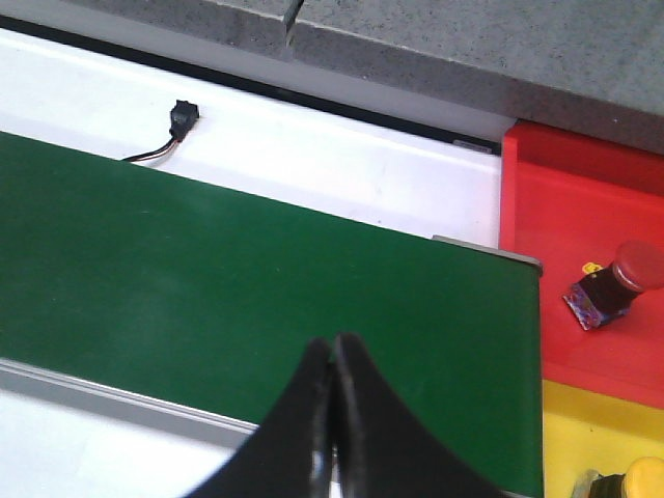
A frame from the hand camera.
(1) Suppose the red tray at pixel (579,196) and a cup placed at the exact middle of the image trade positions. Which way does the red tray at pixel (579,196) travel, right or left?
Solution: left
(2) Should someone who says the red button at pixel (639,259) appears right of the gripper in the wrist camera view be corrected?
Solution: no
(3) Which side of the red button at pixel (639,259) would you tap to send it toward the middle of the picture, left or right?
Solution: right
